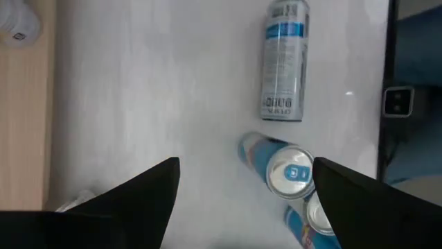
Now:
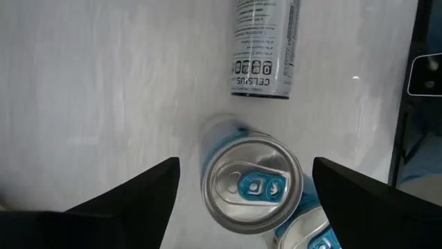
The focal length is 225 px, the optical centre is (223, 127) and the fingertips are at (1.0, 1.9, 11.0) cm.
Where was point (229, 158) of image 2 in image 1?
[279, 158]
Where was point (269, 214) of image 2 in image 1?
[301, 189]
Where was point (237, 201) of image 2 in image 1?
[285, 181]
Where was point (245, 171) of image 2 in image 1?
[288, 165]
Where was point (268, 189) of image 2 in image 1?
[300, 174]
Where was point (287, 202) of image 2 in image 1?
[311, 181]
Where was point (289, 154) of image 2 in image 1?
[311, 155]
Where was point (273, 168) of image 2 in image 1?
[302, 163]
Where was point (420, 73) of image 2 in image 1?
[390, 100]
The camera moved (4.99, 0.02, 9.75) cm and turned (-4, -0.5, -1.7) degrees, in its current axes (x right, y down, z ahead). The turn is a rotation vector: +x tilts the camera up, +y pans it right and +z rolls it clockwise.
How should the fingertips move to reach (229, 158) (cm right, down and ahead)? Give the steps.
Match in image 1: (279, 158)
Lens distortion: small
With the camera's turn undone = (279, 158) rotated by (4, 0.5, 1.7) degrees = (280, 144)
Disparity in x = 280 − 229 = 51 px
Pixels from centre = 280 − 223 = 57 px
Depth = (focal length × move right − pixels from centre × move ahead) / disparity = (225 × 4.99 − 57 × 9.75) / 51 = (1122.75 − 555.75) / 51 = 567 / 51 = 11.1 cm
Right of the camera = (x − centre x) × depth / focal length = (229 − 223) × 11.1 / 225 = 0.3 cm
Down from the camera = (y − centre y) × depth / focal length = (158 − 127) × 11.1 / 225 = 1.5 cm
From the fingertips = (right, down, depth) − fingertips = (0.3, 1.5, 11.1) − (1.0, 1.9, 11.0) = (-0.7, -0.4, 0.1) cm
Is that point where the fingertips would close? yes
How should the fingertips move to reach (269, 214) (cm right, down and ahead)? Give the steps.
Match in image 1: (301, 189)
Lens distortion: small
With the camera's turn undone = (301, 189) rotated by (4, 0.5, 1.7) degrees = (300, 175)
Disparity in y = 175 − 214 = -39 px
Pixels from centre = 175 − 127 = 48 px
Depth = (focal length × move down − pixels from centre × move ahead) / disparity = (225 × 0.02 − 48 × 9.75) / (-39) = (4.5 − 468) / (-39) = -463.5 / (-39) = 11.9 cm
Right of the camera = (x − centre x) × depth / focal length = (269 − 223) × 11.9 / 225 = 2.4 cm
Down from the camera = (y − centre y) × depth / focal length = (214 − 127) × 11.9 / 225 = 4.6 cm
From the fingertips = (right, down, depth) − fingertips = (2.4, 4.6, 11.9) − (1.0, 1.9, 11.0) = (1.4, 2.7, 0.9) cm
Is that point where the fingertips would close? no
